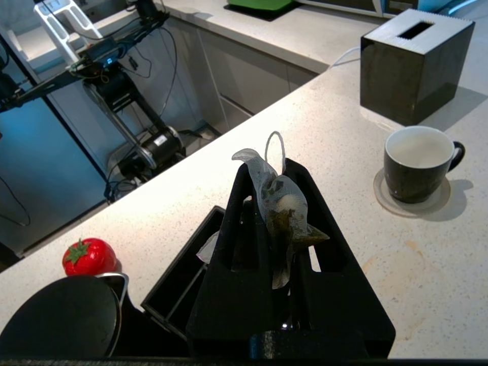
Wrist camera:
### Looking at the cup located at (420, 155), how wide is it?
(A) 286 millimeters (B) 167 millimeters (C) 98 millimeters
C

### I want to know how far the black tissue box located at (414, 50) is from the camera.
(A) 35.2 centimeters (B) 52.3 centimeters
B

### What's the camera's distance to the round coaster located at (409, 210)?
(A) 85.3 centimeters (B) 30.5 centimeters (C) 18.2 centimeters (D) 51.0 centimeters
D

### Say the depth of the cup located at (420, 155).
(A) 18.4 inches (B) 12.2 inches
A

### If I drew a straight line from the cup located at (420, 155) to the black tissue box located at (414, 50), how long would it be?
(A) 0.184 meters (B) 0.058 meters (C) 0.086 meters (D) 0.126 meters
A

